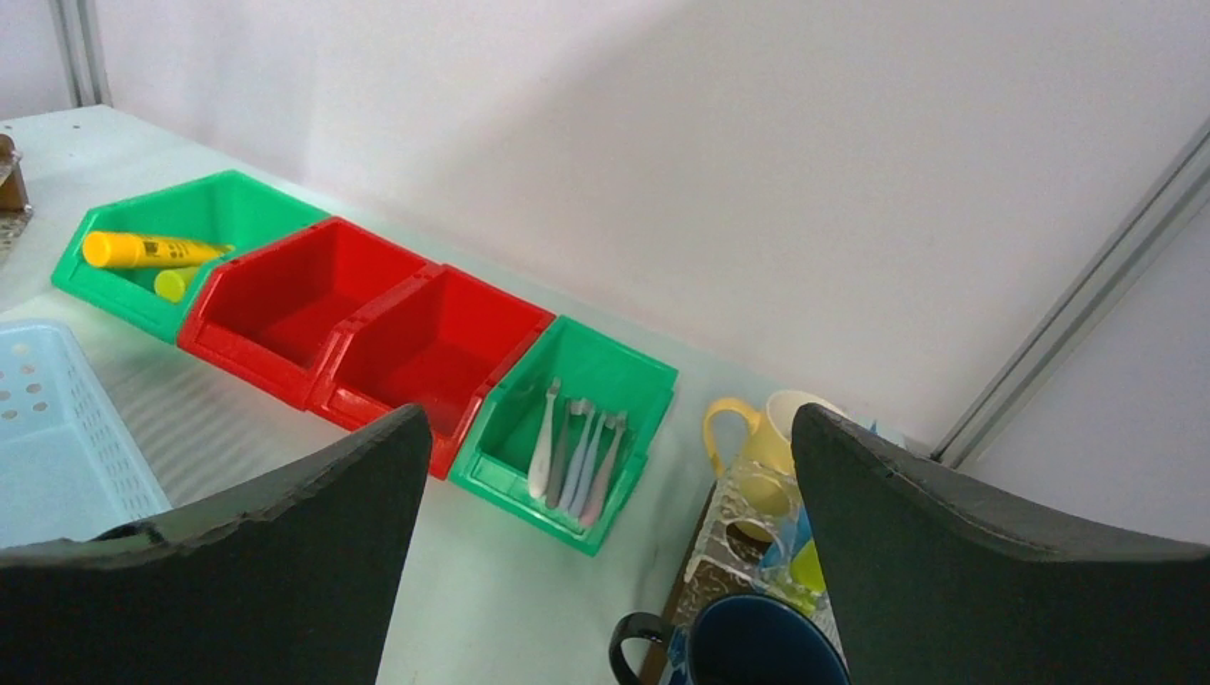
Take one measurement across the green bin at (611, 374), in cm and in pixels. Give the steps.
Real size ≈ 12.2 cm
Opposite edges: (491, 391), (642, 467)
Size in pixels = √((642 - 491)² + (467 - 391)²) = 169 px
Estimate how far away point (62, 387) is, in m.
0.397
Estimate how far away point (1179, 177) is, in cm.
53.0
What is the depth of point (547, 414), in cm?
51.3
